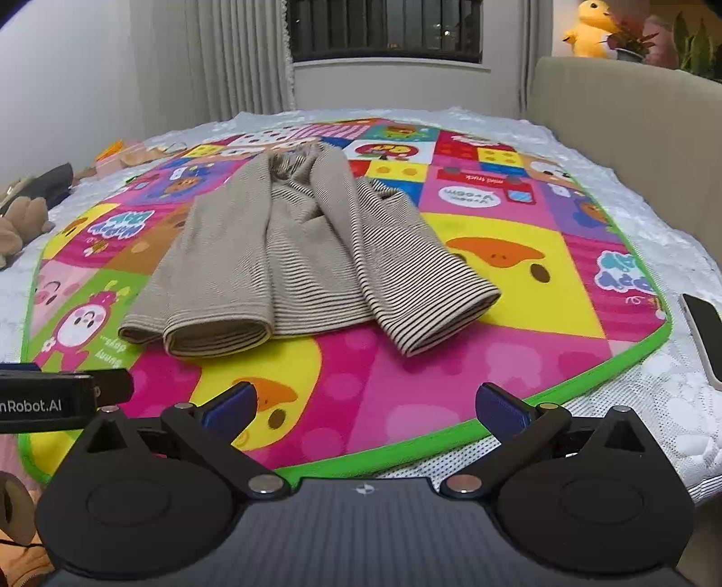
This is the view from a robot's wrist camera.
Say the depth of point (508, 257). I need it in cm.
32.6 centimeters.

please estimate depth for point (413, 221)
I need it in cm.
34.4 centimeters.

How much distance separates the camera from point (215, 349), in cm?
22.5 centimeters.

